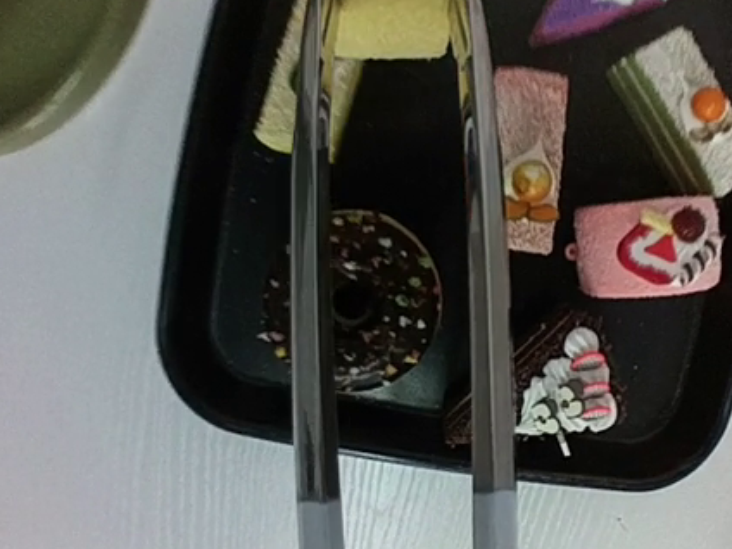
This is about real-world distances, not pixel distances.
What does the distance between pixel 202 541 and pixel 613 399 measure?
0.197 metres

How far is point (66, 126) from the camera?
243 millimetres

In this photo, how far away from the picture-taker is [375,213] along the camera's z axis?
0.220 metres

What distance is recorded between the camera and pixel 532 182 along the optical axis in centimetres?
18.6

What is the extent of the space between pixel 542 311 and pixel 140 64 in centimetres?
20.4

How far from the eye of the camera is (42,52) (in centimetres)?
23.4

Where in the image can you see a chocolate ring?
(382, 299)

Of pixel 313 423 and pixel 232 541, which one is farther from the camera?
pixel 232 541

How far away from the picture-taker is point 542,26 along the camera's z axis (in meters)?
0.209

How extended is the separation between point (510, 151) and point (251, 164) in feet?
0.344

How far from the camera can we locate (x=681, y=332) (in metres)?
0.236

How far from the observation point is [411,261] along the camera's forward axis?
0.210 m

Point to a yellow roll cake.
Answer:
(389, 2)

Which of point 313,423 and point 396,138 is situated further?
point 396,138

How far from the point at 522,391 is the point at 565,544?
0.099 metres

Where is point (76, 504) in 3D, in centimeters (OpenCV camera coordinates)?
(-14.8, 11.4, 26.1)

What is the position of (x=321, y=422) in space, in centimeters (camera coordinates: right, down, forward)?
(-0.6, 2.0, 7.8)

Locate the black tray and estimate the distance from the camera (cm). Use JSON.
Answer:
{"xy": [199, 306], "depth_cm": 23.8}

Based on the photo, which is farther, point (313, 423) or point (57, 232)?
point (57, 232)

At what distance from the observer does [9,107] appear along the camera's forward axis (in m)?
0.235

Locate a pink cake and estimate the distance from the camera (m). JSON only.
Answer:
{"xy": [646, 246], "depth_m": 0.179}
